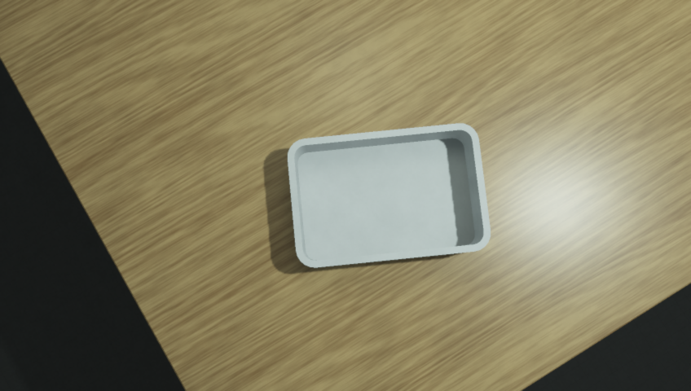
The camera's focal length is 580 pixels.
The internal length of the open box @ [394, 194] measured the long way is 0.22 metres.
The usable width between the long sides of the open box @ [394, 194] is 0.14 metres.
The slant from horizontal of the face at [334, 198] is 0°.
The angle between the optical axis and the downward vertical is 6°.
